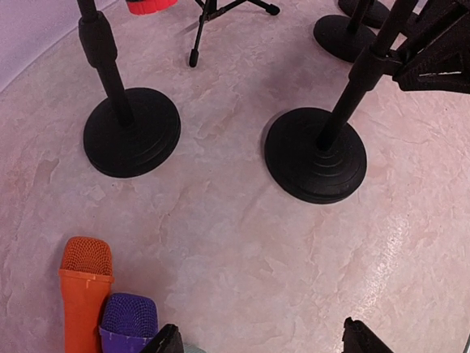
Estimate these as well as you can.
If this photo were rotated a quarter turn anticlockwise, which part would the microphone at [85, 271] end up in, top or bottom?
bottom

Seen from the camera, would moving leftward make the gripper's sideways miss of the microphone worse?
no

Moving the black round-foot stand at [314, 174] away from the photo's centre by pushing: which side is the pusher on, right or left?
left

